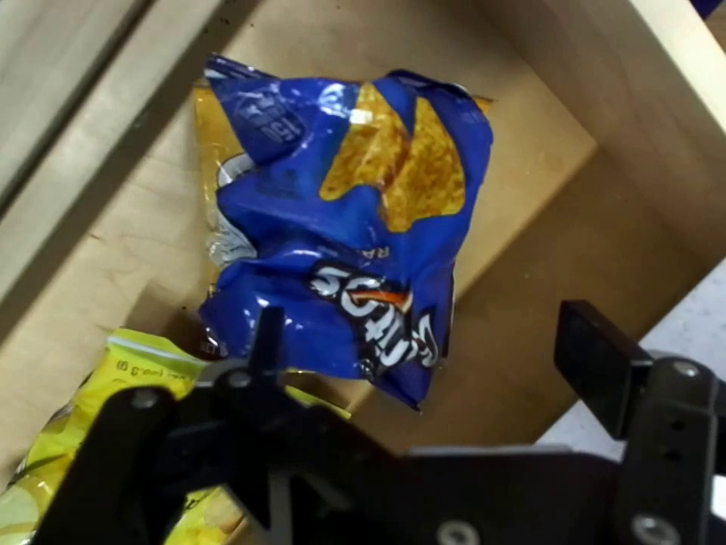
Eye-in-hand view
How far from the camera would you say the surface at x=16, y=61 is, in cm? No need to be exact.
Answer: 12
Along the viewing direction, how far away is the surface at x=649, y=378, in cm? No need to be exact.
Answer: 12
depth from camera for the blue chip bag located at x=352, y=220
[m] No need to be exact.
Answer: 0.18
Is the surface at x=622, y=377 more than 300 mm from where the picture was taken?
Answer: no
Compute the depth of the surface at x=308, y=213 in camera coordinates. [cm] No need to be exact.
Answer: 18
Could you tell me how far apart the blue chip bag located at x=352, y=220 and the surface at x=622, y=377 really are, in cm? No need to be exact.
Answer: 9
